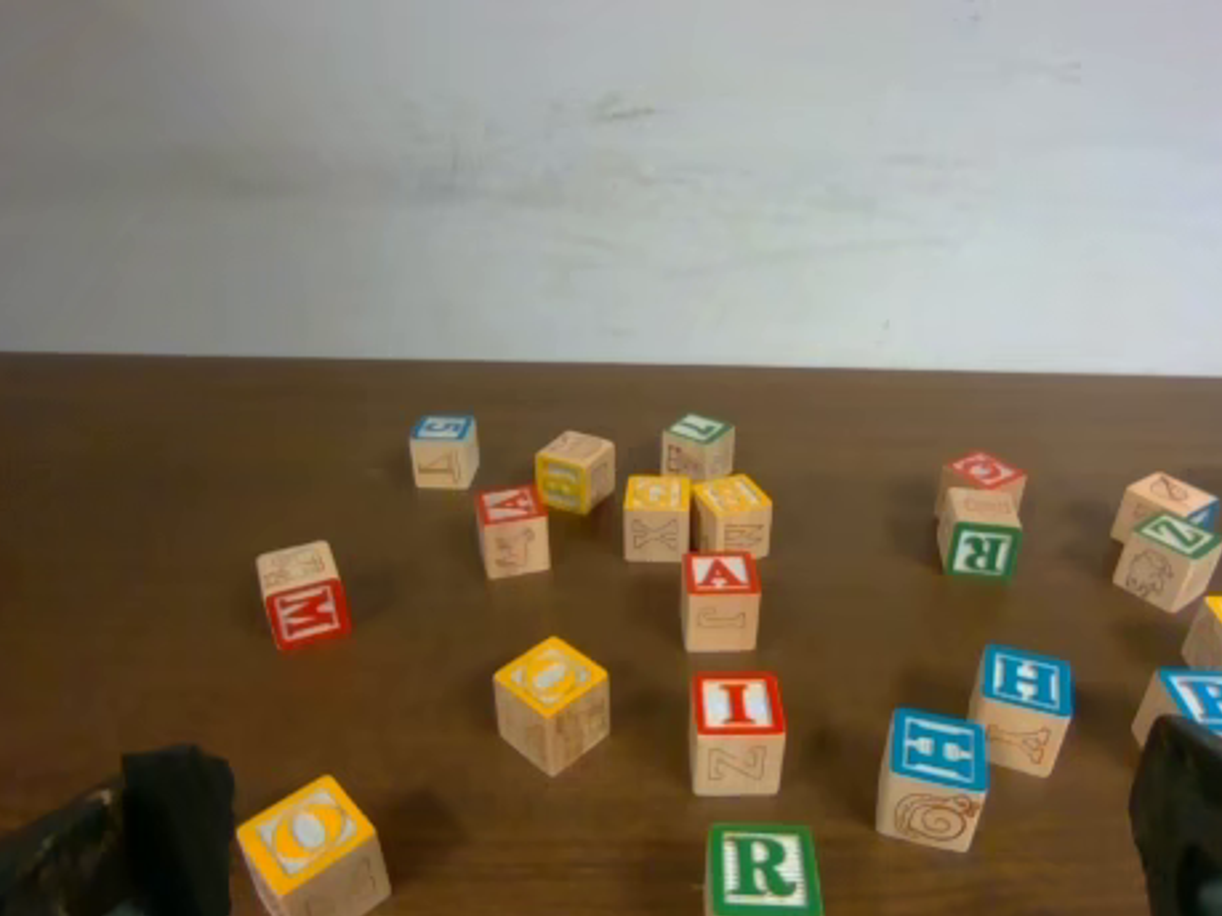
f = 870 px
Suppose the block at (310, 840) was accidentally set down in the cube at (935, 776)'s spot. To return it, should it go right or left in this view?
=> left
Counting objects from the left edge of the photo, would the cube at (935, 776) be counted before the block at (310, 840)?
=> no
